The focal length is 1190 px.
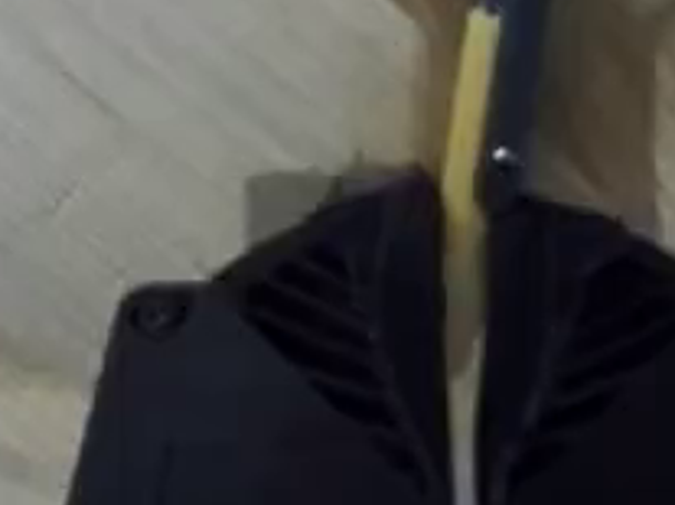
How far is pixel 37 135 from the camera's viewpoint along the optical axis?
195mm

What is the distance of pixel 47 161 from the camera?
197mm

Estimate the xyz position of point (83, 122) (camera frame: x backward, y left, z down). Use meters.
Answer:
(-0.193, 0.040, -0.021)

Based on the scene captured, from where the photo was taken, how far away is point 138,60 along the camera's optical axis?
0.619 ft

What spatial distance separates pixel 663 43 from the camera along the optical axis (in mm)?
183

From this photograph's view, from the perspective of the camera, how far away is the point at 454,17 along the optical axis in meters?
0.183

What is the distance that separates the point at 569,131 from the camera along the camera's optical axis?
18.8 centimetres

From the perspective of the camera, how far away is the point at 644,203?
193 millimetres

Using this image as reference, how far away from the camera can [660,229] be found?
0.195 m

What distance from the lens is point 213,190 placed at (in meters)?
0.197
